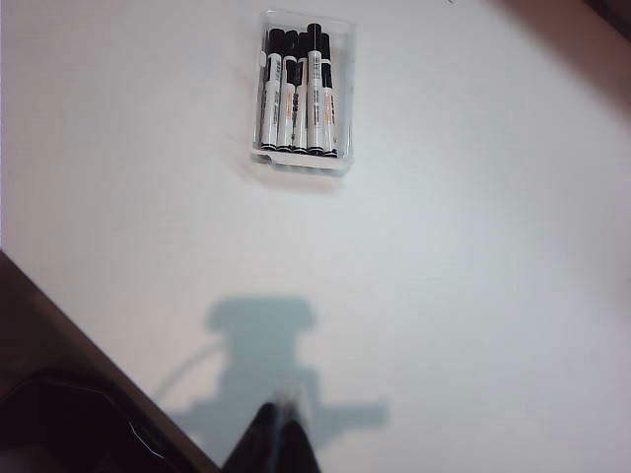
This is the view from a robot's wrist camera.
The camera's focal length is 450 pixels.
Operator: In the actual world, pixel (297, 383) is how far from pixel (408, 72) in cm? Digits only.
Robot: 35.6
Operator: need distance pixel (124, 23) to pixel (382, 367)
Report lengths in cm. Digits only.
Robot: 43.0
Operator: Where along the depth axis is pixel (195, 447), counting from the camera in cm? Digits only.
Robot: 38.0
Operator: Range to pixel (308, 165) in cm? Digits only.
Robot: 43.4
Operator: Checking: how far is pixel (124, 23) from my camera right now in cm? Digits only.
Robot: 46.2
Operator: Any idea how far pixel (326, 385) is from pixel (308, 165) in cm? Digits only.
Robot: 20.7
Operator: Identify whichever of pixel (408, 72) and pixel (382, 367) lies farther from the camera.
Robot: pixel (408, 72)
